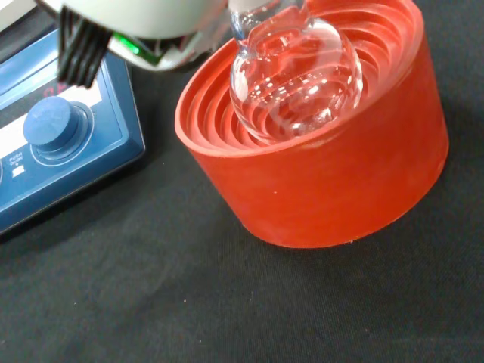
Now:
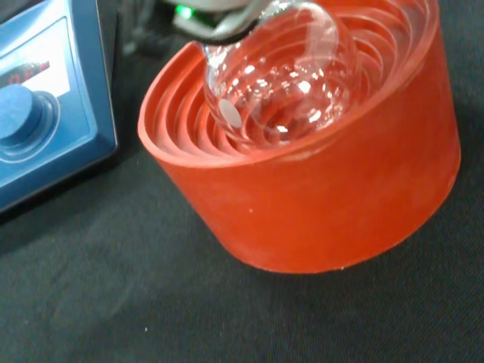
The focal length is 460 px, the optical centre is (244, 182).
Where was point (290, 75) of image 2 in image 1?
[303, 82]
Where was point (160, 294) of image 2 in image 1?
[195, 272]
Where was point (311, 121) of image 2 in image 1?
[319, 118]
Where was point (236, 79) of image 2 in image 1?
[257, 85]
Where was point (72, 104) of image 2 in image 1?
[104, 113]
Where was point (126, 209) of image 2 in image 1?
[157, 204]
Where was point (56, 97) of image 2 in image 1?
[89, 107]
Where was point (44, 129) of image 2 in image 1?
[80, 135]
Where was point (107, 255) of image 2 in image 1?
[144, 243]
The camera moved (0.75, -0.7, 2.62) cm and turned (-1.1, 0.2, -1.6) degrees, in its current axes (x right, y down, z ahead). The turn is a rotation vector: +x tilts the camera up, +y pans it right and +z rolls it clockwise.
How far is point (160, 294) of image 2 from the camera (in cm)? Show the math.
Match in image 1: (195, 272)
Lens distortion: small
With the camera's turn undone = (195, 272) rotated by (1.1, -0.2, 1.6) degrees = (191, 261)
Parallax in y = 261 − 294 = -33 px
Pixels from centre = 261 − 182 = 79 px
Depth = (focal length × move down − pixels from centre × move ahead) ÷ parallax = (460 × (-0.7) − 79 × 2.62) ÷ (-33) = (-322 − 206.98) ÷ (-33) = -528.98 ÷ (-33) = 16.0 cm
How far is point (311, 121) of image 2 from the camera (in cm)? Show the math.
Match in image 1: (319, 118)
Lens distortion: small
With the camera's turn undone = (319, 118) rotated by (1.1, -0.2, 1.6) degrees = (319, 111)
Parallax in y = 111 − 121 = -10 px
Pixels from centre = 111 − 182 = -71 px
Depth = (focal length × move down − pixels from centre × move ahead) ÷ parallax = (460 × (-0.7) − (-71) × 2.62) ÷ (-10) = (-322 − (-186.02)) ÷ (-10) = -135.98 ÷ (-10) = 13.6 cm
